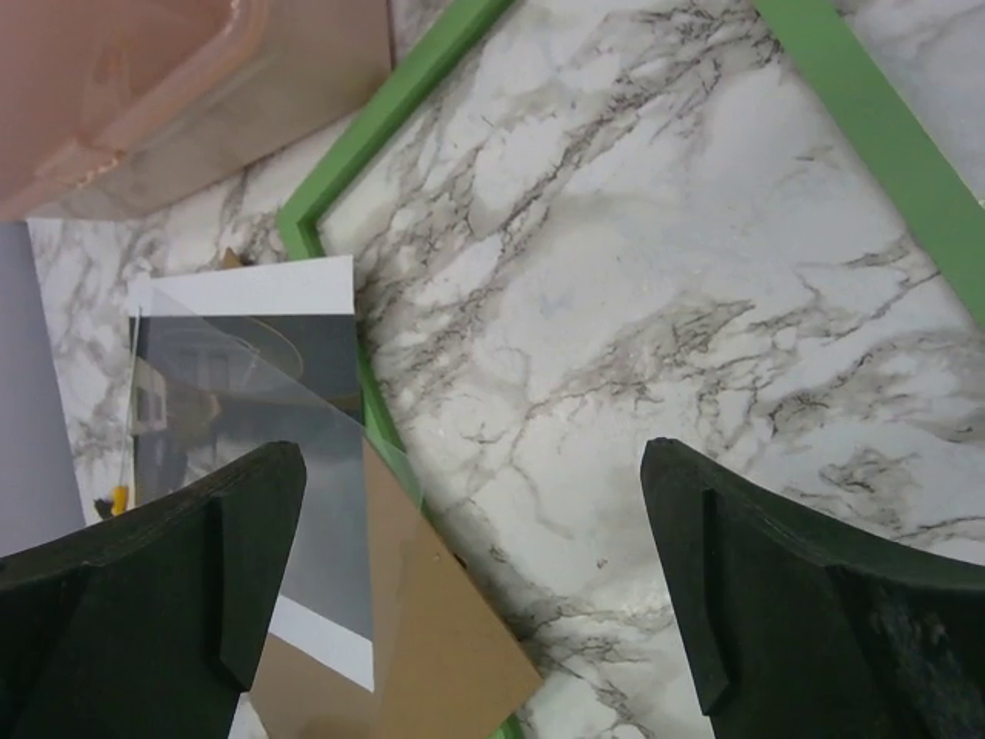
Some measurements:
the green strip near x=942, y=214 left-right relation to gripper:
Right.
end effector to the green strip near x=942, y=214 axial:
4 in.
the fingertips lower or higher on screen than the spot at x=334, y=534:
Higher.
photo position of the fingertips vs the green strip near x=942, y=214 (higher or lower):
Lower.
